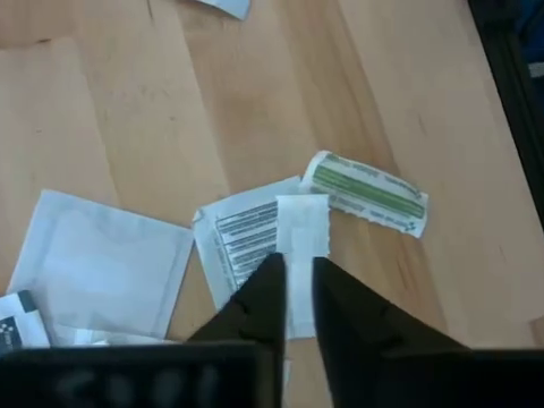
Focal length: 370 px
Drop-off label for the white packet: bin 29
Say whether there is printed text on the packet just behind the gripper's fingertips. Yes
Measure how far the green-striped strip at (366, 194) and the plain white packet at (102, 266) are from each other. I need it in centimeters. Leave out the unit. 11.8
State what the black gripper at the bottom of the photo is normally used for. Grasping and picking up objects
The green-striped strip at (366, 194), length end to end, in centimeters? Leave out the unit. 6.0
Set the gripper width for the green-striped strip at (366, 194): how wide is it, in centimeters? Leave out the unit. 2.4
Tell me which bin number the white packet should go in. Bin 29
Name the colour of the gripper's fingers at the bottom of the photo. Black
